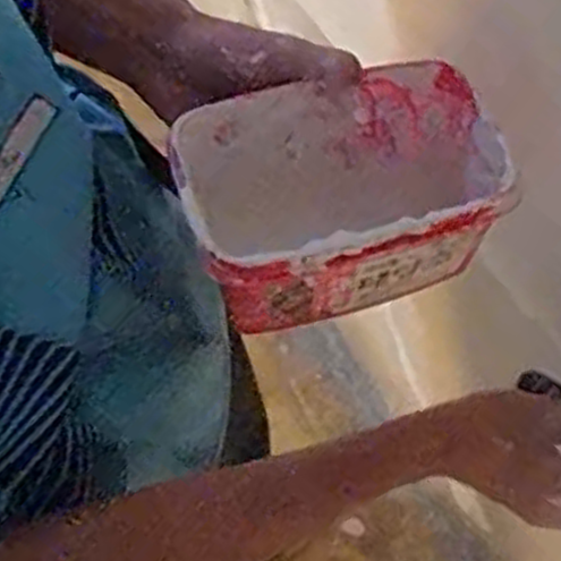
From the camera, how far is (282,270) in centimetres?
39.6

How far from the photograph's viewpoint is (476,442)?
0.516m

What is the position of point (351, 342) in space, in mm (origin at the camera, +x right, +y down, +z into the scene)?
(128, 110, 1560)

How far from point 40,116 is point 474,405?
0.956 feet

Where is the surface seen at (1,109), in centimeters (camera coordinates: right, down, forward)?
(-11.1, -6.9, 37.0)

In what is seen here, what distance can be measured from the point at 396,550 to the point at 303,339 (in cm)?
40.2

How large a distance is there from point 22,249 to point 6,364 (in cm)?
5.4

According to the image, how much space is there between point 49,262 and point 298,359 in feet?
3.865

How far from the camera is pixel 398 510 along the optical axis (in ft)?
4.650

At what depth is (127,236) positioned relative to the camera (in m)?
0.498

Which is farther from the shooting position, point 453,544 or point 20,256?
point 453,544

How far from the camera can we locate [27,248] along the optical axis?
42.2cm

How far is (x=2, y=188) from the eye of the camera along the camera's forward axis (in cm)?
39.3

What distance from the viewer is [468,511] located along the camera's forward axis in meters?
1.331

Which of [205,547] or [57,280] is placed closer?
[57,280]

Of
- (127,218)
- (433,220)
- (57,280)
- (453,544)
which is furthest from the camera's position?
(453,544)

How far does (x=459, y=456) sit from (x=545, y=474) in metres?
0.051

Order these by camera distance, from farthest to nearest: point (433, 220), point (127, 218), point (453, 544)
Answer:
point (453, 544), point (127, 218), point (433, 220)

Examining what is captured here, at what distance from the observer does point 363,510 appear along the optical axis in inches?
56.10

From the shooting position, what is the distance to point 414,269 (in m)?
0.442

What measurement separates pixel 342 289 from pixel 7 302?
6.07 inches

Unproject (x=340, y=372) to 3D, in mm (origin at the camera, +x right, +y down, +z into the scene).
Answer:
(109, 162, 1564)
